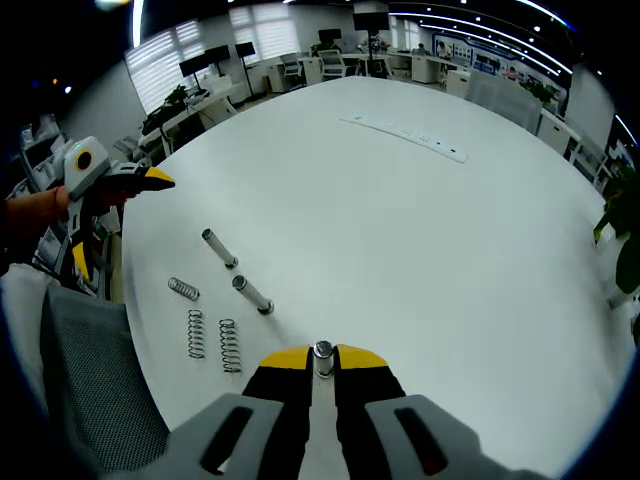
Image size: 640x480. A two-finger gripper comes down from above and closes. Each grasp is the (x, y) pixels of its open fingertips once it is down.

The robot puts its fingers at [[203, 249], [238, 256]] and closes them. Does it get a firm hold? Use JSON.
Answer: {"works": true}

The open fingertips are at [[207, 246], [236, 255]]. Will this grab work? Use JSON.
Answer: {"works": true}

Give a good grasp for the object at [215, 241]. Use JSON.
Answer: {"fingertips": [[208, 249], [234, 250]]}

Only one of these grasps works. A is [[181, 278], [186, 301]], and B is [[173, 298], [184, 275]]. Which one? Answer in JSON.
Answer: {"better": "B", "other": "slips"}

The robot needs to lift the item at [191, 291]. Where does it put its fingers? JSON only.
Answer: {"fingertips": [[177, 302], [190, 276]]}

